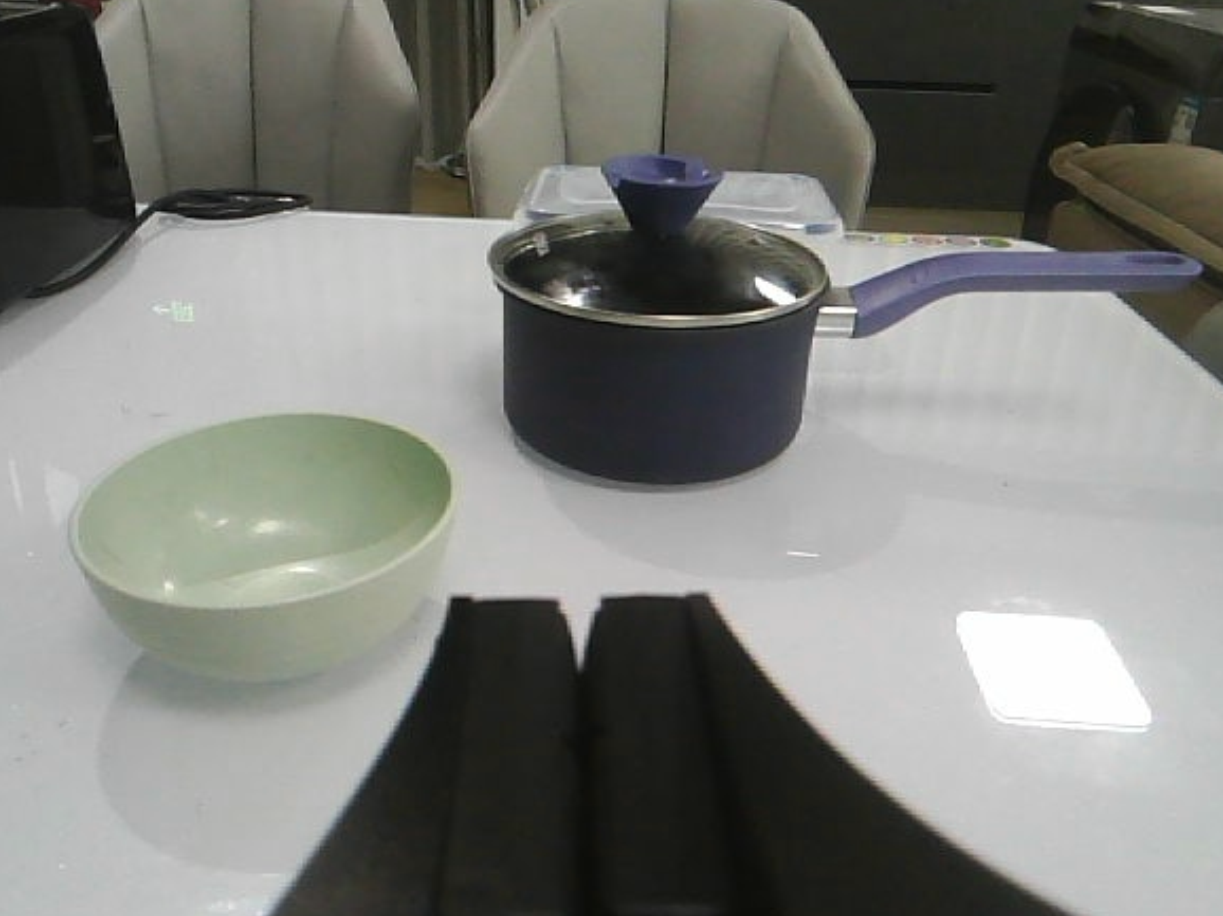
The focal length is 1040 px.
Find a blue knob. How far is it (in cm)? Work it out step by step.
Pixel: (663, 180)
Opposite edges: (662, 155), (662, 237)
Size in the image = 237 - 155 = 82 px
True size ≈ 4.3 cm
Depth = focal length * true size / size in the image = 1040 * 4.3 / 82 = 54.5 cm
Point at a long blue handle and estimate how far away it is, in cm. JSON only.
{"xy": [1010, 278], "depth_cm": 50.6}
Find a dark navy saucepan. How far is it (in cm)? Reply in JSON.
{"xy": [663, 386], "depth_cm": 47.2}
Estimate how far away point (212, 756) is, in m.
0.344
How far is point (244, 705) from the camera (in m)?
0.366
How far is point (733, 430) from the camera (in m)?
0.491
